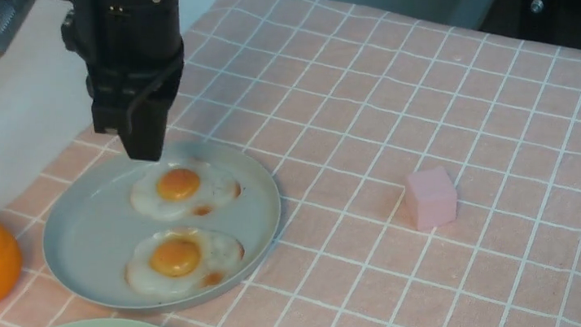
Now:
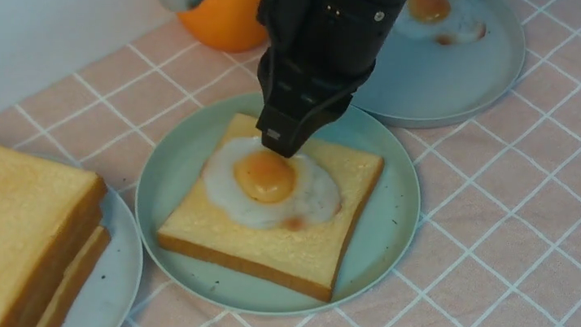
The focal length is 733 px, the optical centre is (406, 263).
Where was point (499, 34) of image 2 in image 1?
[252, 193]
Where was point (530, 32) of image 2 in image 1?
[281, 180]
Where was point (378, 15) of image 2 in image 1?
moved
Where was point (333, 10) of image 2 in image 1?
moved
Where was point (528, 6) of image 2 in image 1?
[273, 157]
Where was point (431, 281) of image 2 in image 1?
out of view
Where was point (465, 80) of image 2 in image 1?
[233, 249]
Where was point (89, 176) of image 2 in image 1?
out of view
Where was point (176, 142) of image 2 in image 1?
out of view
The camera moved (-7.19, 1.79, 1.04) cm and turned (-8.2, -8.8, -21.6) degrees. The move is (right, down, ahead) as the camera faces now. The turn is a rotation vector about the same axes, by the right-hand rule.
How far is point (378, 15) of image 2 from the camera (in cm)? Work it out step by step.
In image 1: it moved, so can't triangulate
Depth by eye ≈ 38.0 cm
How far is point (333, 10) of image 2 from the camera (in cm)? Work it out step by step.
In image 1: it moved, so can't triangulate
Depth by eye ≈ 38.0 cm
